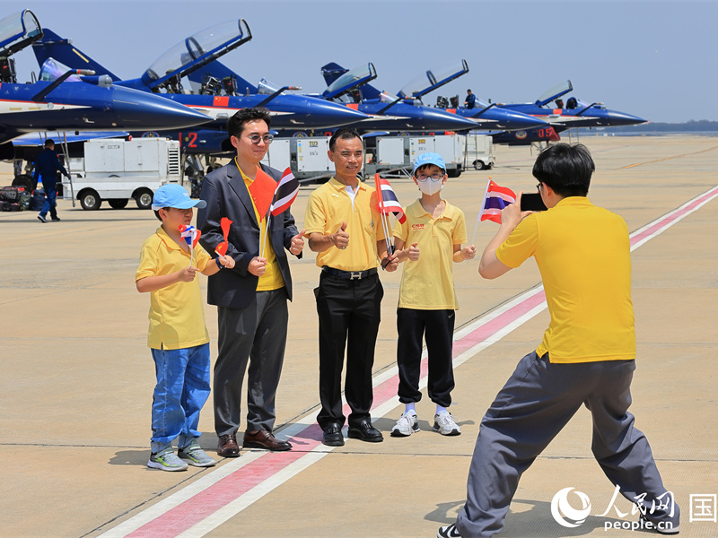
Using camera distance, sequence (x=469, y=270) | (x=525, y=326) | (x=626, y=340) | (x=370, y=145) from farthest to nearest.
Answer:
1. (x=370, y=145)
2. (x=469, y=270)
3. (x=525, y=326)
4. (x=626, y=340)

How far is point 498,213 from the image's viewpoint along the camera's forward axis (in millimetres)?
4682

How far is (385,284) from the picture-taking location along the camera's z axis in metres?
12.2

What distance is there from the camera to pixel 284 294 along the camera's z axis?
566 cm

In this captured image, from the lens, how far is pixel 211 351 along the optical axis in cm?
828

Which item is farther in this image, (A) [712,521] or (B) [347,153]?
(B) [347,153]

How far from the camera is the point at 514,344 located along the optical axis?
8184 mm

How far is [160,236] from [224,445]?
1261mm

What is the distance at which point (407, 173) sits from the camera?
40900 millimetres

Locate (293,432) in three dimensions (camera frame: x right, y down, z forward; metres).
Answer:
(-0.41, 1.03, 5.88)

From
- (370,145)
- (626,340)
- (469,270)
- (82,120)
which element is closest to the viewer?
(626,340)

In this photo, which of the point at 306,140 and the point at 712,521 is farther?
the point at 306,140

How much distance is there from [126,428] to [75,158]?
23.5 meters

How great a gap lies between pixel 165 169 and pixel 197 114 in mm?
1792

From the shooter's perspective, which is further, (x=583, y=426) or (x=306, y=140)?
(x=306, y=140)

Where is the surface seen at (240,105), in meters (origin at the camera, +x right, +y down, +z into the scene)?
(-4.09, -5.63, 32.23)

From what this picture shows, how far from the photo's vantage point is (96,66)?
3400 cm

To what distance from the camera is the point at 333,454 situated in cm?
541

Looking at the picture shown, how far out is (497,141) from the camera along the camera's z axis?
6147 centimetres

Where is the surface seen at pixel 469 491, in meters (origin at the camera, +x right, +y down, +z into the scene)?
(0.47, 0.95, 3.98)

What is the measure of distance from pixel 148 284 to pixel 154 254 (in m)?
0.19

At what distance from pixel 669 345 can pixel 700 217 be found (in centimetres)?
1283

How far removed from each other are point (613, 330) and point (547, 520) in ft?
3.21
